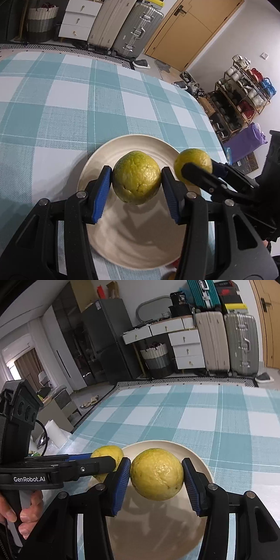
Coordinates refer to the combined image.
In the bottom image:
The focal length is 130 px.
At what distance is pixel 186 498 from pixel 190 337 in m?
1.811

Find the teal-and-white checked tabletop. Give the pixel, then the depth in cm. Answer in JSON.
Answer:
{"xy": [225, 418], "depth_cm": 24.5}

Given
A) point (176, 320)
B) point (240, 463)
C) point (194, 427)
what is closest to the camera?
point (240, 463)

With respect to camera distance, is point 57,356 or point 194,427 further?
point 57,356

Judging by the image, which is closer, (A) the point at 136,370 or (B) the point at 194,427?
(B) the point at 194,427

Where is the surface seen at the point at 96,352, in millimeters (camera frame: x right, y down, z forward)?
(-877, -1299, 2239)

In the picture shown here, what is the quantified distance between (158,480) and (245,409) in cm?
28.3

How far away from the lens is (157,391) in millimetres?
450

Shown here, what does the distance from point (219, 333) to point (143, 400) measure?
62.31 inches

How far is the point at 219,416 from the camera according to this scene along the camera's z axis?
256 mm

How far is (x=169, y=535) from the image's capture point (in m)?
0.122

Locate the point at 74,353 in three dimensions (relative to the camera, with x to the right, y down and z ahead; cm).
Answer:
(-163.7, -162.3, 270.7)

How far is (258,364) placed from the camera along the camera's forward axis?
1.136 metres

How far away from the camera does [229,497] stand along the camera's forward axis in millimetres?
59

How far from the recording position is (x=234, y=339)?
1.115 metres

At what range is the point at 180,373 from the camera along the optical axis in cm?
194.4

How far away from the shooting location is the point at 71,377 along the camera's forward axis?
3.196 meters

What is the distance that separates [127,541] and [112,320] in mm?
2388
